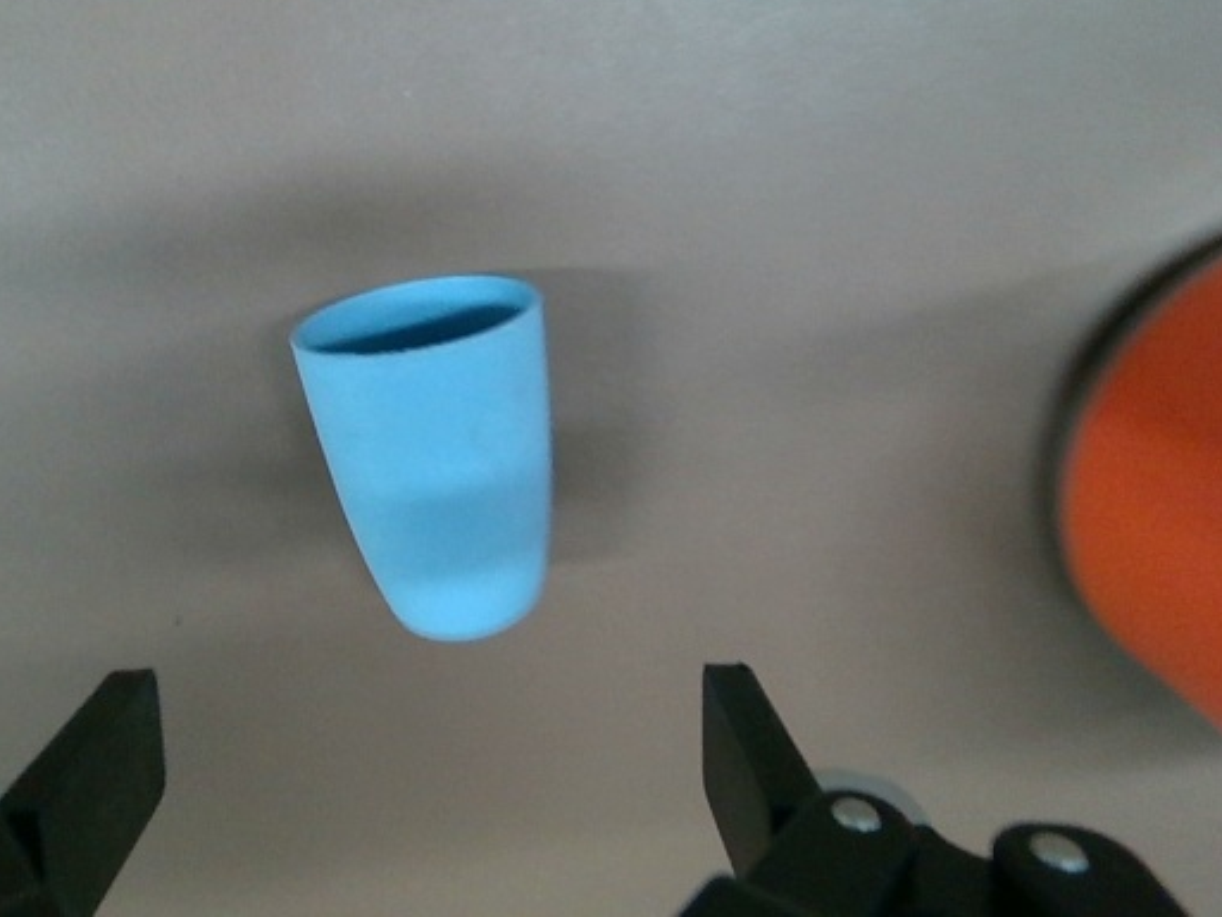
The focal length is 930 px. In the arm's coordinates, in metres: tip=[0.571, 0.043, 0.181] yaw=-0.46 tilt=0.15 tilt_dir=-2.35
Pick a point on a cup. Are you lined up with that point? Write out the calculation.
Cup: at (437, 468)
Going straight down, the gripper lands at: (471, 449)
Offset right in the image ≈ -0.011 m
Offset up in the image ≈ -0.005 m
Image right, in the arm's axes = (cos(yaw), sin(yaw)) = (cos(-0.46), sin(-0.46)) = (0.896, -0.444)
Image up, in the arm's axes = (-sin(yaw), cos(yaw)) = (0.444, 0.896)
Move = offset right · image right + offset up · image up = -0.011 · (0.896, -0.444) + (-0.005) · (0.444, 0.896) = (-0.012, 0.000) m
New position = tip + move = (0.571, 0.043) + (-0.012, 0.000) = (0.559, 0.043) m
Length of the move = √((-0.012)² + 0.000²) = 0.012 m
Lined up (within 0.02 m)? 0.012 < 0.02, so yes
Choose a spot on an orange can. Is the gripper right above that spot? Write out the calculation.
Orange can: at (1168, 487)
Going straight down, the gripper lands at: (471, 449)
Offset right in the image ≈ 0.204 m
Offset up in the image ≈ -0.011 m
Image right, in the arm's axes = (cos(yaw), sin(yaw)) = (cos(-0.46), sin(-0.46)) = (0.896, -0.444)
Image up, in the arm's axes = (-sin(yaw), cos(yaw)) = (0.444, 0.896)
Move = offset right · image right + offset up · image up = 0.204 · (0.896, -0.444) + (-0.011) · (0.444, 0.896) = (0.178, -0.100) m
New position = tip + move = (0.571, 0.043) + (0.178, -0.100) = (0.749, -0.057) m
Length of the move = √(0.178² + (-0.100)²) = 0.204 m
Lined up (within 0.02 m)? 0.204 ≥ 0.02, so no
